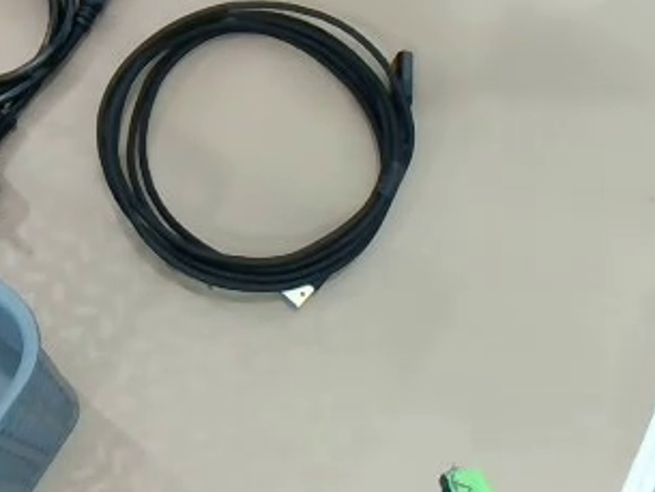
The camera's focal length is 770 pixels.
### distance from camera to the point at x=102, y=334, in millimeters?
Depth: 373 mm.

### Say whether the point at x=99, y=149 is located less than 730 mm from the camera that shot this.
Yes

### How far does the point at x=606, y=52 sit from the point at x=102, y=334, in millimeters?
~353 mm

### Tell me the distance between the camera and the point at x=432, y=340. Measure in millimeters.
I'd say 393 mm.

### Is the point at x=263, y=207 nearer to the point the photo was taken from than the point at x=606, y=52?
Yes

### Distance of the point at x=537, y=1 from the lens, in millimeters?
It's about 479 mm away.

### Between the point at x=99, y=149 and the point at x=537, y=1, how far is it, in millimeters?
I'd say 293 mm.

